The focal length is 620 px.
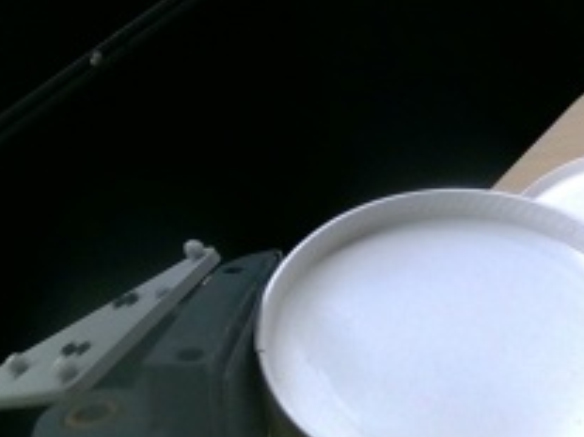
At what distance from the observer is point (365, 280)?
0.312ft

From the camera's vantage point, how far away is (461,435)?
7.0 cm

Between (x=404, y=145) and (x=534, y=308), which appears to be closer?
(x=534, y=308)

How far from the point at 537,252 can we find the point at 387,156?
3.303ft

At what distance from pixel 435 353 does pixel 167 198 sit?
98.5cm

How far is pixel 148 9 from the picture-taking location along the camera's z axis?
103.8 centimetres

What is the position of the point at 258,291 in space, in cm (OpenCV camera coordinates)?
(-0.5, 1.1, 9.6)

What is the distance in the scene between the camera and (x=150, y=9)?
1.037 meters

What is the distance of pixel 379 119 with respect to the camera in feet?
3.536

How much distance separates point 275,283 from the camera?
0.092 m

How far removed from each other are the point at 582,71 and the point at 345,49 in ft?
1.586

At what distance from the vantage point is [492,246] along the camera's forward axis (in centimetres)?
9.7

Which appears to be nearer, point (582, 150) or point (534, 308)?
point (534, 308)

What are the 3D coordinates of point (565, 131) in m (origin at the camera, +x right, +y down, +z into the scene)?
(0.290, -0.094, 0.620)

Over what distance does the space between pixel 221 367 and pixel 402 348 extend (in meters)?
0.025

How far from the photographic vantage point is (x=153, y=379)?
7.2cm

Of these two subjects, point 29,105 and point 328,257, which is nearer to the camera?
point 328,257

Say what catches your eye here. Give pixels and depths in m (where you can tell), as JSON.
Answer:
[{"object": "grey plate", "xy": [83, 334]}, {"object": "upturned white paper cup", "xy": [458, 345], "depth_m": 0.082}]
